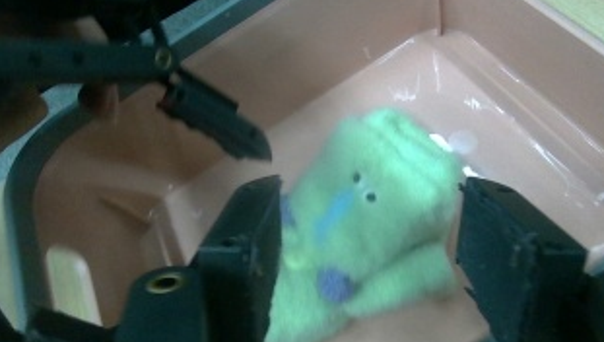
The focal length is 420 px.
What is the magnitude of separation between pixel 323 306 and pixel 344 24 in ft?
0.531

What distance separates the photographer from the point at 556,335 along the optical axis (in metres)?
0.068

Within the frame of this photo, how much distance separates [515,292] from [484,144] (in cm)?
17.3

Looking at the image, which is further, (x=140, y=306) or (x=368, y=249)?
(x=368, y=249)

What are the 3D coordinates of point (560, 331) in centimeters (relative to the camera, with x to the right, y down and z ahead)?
(4.4, 2.7, 6.8)

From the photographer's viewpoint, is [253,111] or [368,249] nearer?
[368,249]

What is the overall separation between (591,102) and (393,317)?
5.61 inches

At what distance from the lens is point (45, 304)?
0.179m

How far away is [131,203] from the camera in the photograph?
26.3cm

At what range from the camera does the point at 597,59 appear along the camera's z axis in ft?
0.596

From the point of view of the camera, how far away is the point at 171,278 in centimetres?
6.9

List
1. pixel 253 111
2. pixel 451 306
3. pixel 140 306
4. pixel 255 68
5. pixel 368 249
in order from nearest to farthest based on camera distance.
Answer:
pixel 140 306, pixel 368 249, pixel 451 306, pixel 255 68, pixel 253 111

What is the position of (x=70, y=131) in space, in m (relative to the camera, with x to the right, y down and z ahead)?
(-0.118, -0.020, 0.225)

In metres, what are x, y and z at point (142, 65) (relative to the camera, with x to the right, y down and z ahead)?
(-0.044, -0.029, 0.122)

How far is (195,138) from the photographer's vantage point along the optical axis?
26.2 cm

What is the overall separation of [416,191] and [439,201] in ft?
0.034

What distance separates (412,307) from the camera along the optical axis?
20.0cm

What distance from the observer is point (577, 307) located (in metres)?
0.064

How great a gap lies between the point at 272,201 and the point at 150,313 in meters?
0.035

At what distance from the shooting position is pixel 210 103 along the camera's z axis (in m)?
0.153

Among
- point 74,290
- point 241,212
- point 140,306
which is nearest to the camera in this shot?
point 140,306

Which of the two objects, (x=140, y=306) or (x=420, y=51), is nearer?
(x=140, y=306)

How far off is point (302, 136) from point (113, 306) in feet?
0.467
